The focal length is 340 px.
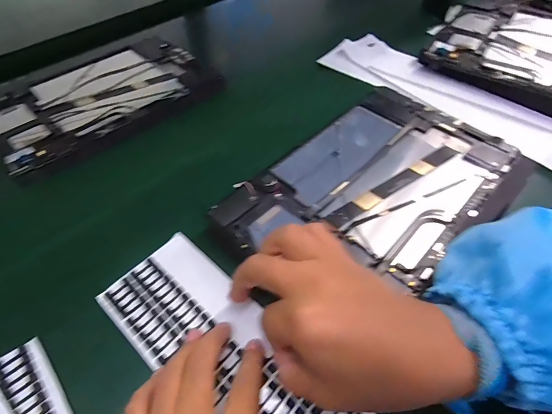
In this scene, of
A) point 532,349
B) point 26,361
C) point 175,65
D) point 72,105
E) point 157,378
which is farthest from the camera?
point 175,65

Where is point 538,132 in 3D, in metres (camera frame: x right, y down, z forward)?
(0.277, -0.079, 0.354)

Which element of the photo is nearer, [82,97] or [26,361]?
[26,361]

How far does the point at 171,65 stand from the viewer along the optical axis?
1.389ft

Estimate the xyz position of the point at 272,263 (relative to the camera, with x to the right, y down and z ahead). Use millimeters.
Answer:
(-2, 32, 191)

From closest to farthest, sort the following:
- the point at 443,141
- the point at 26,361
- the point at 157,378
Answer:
the point at 157,378, the point at 26,361, the point at 443,141

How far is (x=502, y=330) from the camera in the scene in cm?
15.1

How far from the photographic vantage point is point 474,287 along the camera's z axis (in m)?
0.168

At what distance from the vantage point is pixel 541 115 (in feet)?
1.206

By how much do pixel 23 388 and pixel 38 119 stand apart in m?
0.272

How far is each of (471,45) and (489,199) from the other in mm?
249

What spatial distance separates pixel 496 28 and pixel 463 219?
31.4cm

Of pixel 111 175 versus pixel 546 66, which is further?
pixel 546 66

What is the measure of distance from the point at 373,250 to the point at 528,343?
10.4 centimetres

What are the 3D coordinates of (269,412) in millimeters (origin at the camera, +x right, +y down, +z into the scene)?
(-4, 120, 197)

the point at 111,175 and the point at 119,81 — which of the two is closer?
the point at 111,175

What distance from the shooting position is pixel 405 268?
0.740 feet

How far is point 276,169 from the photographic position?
11.08 inches

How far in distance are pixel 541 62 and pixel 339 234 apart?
344mm

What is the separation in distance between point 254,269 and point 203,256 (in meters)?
0.077

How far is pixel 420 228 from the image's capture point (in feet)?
0.817

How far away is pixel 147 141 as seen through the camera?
34.4cm

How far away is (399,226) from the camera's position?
25.0cm
